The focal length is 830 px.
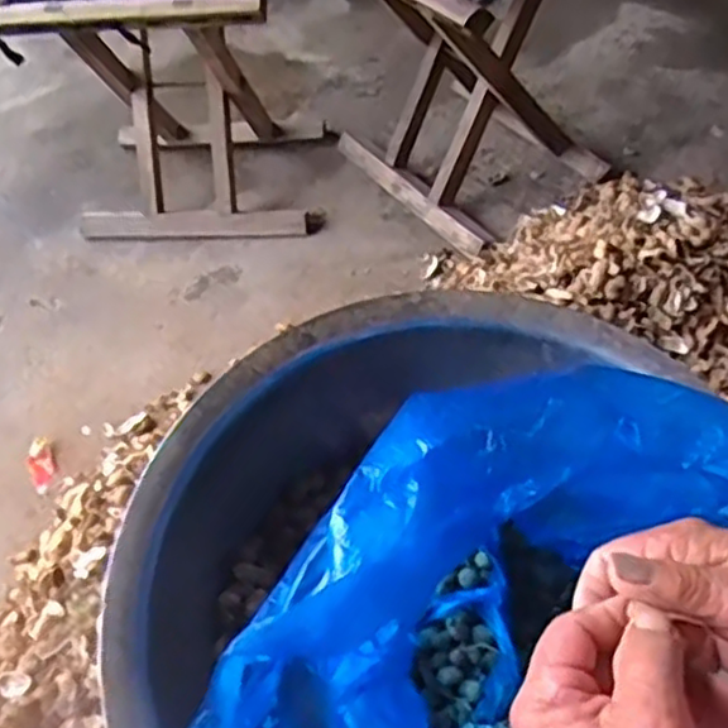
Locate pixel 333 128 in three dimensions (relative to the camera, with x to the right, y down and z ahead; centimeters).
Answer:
(-4.7, -35.7, 124.1)

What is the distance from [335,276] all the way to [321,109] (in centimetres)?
34.7

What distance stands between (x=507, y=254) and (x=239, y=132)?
0.467m

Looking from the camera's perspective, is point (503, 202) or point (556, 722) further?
point (503, 202)

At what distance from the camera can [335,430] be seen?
68.9cm

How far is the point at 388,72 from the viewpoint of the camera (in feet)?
4.244

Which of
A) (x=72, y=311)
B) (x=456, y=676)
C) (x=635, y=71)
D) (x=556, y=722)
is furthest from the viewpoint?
(x=635, y=71)

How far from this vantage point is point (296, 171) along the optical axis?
3.883 feet

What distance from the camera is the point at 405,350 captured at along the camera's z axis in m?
0.664

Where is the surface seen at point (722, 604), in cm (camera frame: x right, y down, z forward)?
(14.8, 9.9, 34.4)

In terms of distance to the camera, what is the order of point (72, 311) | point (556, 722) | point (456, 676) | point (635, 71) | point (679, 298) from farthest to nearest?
1. point (635, 71)
2. point (72, 311)
3. point (679, 298)
4. point (456, 676)
5. point (556, 722)

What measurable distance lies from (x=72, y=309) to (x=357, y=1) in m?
0.795

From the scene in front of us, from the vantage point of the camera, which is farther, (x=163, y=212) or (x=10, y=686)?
(x=163, y=212)

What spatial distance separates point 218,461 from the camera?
0.617 metres

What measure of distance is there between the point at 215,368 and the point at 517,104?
19.01 inches

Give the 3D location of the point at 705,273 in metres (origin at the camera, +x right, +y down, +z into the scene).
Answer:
(0.362, -0.096, 0.869)

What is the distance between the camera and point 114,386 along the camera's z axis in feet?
3.209

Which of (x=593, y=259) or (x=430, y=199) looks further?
(x=430, y=199)

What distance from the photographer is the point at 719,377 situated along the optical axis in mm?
856

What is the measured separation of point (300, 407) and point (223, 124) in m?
0.563

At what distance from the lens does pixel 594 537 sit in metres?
0.591

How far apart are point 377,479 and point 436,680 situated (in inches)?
7.23

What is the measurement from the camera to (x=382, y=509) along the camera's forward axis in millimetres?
457
